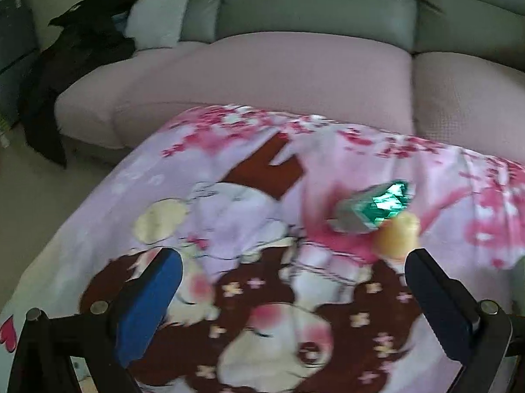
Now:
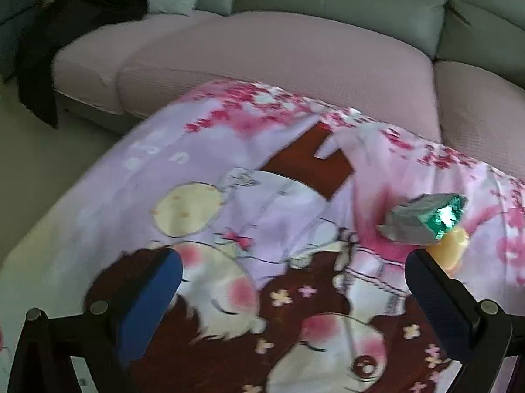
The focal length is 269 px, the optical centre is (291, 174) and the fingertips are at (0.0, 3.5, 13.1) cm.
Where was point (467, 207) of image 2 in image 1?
[425, 193]
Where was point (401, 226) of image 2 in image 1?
[343, 218]
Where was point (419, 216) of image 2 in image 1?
[353, 205]
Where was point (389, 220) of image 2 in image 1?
[336, 213]
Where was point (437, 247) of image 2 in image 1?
[381, 236]
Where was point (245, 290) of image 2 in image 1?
[202, 283]
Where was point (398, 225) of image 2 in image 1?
[341, 217]
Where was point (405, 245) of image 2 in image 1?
[352, 235]
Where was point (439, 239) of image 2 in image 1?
[379, 226]
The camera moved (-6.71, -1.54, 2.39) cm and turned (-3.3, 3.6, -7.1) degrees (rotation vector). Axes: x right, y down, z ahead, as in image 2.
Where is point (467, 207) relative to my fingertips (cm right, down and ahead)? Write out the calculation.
Match in image 1: (425, 193)
Lens distortion: too large to triangulate
Depth by eye ≈ 25.7 cm
Right of the camera ≈ 20.0 cm
Down from the camera ≈ 3.7 cm
Offset = (right, down, depth) − fingertips = (20.0, 3.7, 25.7) − (0.0, 3.5, 13.1) = (20.0, 0.2, 12.6) cm
Between the fingers? no
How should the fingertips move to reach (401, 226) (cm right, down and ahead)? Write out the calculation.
Match in image 1: (343, 218)
Lens distortion: too large to triangulate
Depth by eye ≈ 21.5 cm
Right of the camera ≈ 9.5 cm
Down from the camera ≈ 4.5 cm
Offset = (right, down, depth) − fingertips = (9.5, 4.5, 21.5) − (0.0, 3.5, 13.1) = (9.5, 1.0, 8.4) cm
Between the fingers? no
